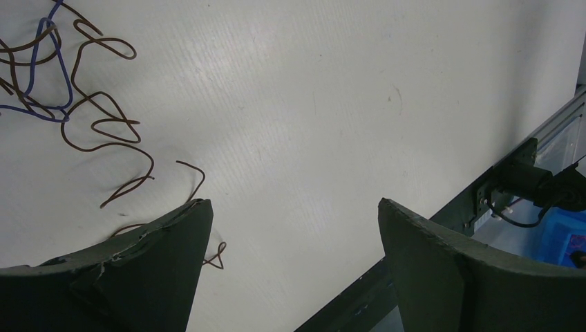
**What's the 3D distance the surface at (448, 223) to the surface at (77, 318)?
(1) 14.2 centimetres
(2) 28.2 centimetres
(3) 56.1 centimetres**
3

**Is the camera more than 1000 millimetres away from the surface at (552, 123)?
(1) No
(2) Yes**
1

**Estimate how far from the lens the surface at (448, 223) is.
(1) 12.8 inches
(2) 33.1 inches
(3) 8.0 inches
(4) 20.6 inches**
4

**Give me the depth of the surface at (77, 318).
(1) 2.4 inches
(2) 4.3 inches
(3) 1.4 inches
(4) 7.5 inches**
1

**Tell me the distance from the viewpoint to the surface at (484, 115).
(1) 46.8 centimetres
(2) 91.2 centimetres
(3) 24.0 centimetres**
1

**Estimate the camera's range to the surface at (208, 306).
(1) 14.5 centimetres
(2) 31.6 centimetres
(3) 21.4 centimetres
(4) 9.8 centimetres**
2

